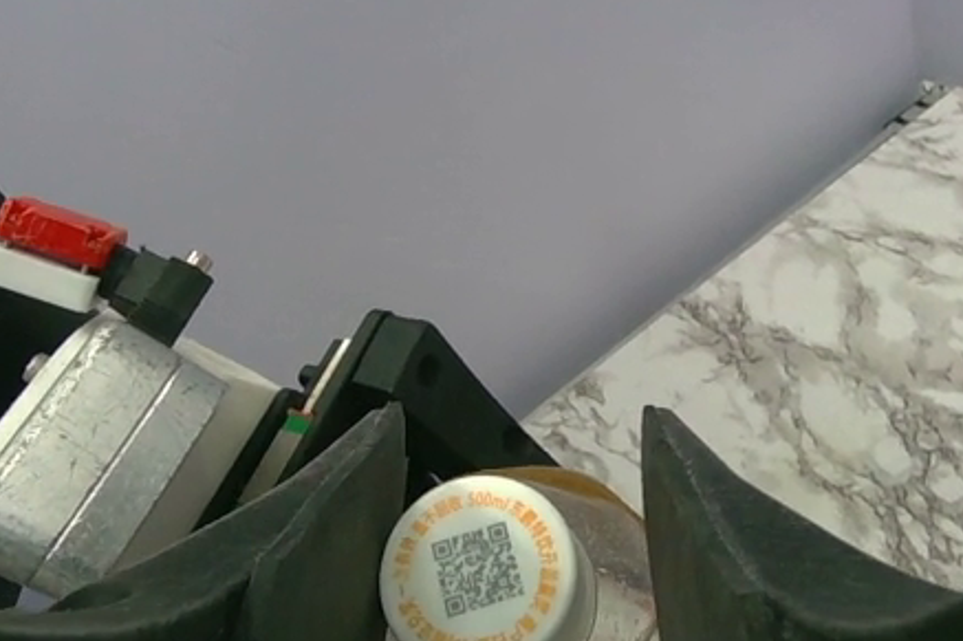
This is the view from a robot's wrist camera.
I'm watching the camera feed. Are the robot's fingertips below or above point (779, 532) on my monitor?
above
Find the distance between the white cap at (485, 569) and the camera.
0.12 meters
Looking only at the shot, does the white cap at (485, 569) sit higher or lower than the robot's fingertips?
lower
